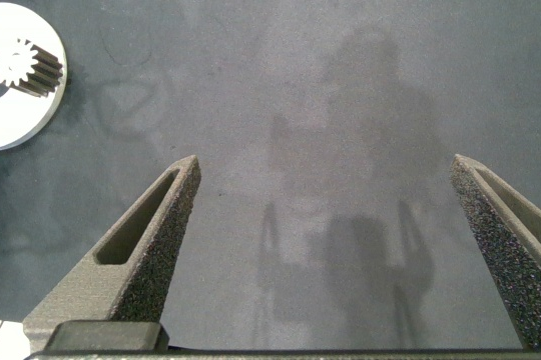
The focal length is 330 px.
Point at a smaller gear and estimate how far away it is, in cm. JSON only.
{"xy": [26, 66], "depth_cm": 25.7}
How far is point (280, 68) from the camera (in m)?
0.270
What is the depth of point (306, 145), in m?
0.261
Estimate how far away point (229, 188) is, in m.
0.265
